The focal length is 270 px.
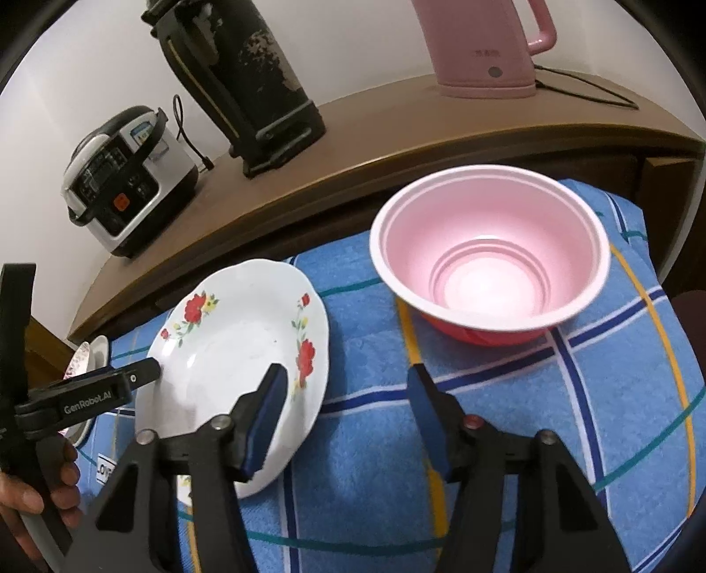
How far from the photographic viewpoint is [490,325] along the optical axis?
0.078 metres

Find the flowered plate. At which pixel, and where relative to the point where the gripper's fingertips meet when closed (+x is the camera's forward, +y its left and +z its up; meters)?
[230, 335], offset (0.068, 0.090, 0.011)

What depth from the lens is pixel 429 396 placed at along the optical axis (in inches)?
3.55

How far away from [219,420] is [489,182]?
179 millimetres

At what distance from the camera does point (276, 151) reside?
10.04 inches

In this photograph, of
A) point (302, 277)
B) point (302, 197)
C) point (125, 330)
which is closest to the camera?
point (302, 277)

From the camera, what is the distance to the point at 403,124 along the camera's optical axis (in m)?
0.225

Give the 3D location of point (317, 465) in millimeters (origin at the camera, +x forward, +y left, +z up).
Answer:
(123, 14, -85)

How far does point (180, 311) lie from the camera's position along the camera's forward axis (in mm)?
209

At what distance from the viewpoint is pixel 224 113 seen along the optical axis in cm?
20.5

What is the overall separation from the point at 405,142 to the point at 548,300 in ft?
0.541

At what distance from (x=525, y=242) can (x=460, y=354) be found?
0.269 feet

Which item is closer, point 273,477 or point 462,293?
point 273,477

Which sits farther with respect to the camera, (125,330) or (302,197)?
(125,330)

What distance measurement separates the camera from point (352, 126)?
0.269 m

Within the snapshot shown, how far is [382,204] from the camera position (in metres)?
0.225

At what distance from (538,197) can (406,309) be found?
0.106m

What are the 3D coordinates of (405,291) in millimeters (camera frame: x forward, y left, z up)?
(100, -23, 4)

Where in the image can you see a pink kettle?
[481,44]
